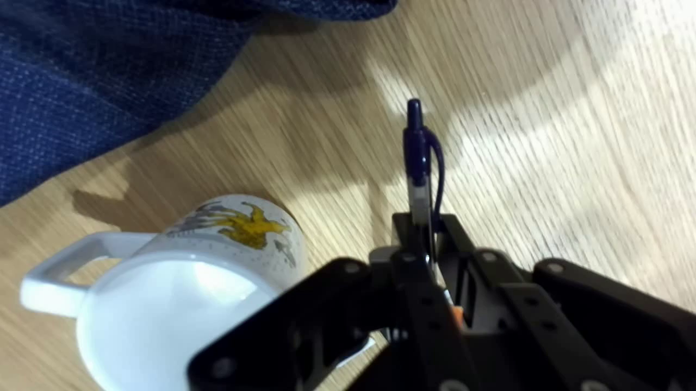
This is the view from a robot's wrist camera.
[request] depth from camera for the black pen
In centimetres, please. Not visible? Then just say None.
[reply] 15.3 cm from the camera.
